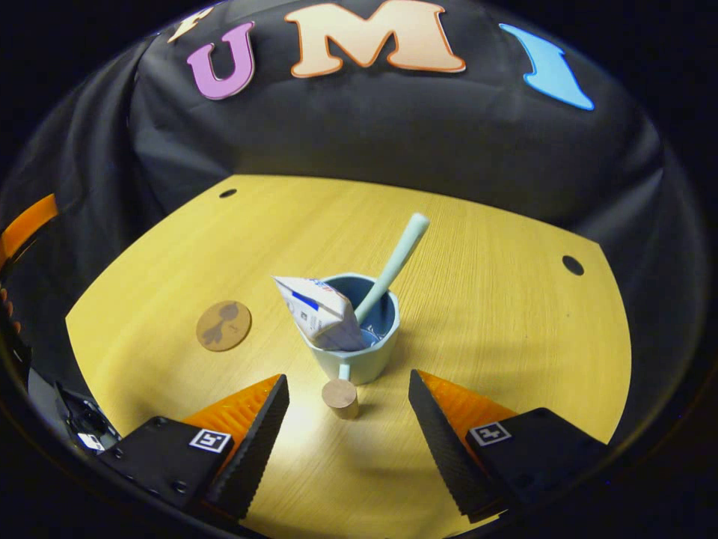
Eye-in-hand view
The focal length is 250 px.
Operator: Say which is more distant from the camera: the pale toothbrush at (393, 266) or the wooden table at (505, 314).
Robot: the wooden table
